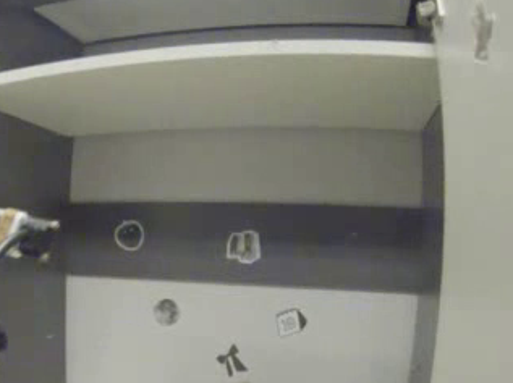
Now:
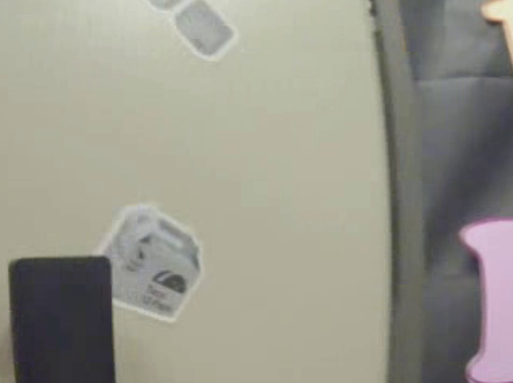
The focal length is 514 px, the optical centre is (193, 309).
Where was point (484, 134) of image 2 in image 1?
out of view
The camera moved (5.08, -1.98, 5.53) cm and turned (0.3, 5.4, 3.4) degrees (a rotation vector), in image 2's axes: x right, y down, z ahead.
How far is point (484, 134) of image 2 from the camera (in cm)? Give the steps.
Match in image 1: out of view, so can't triangulate
Depth by eye: about 76.3 cm
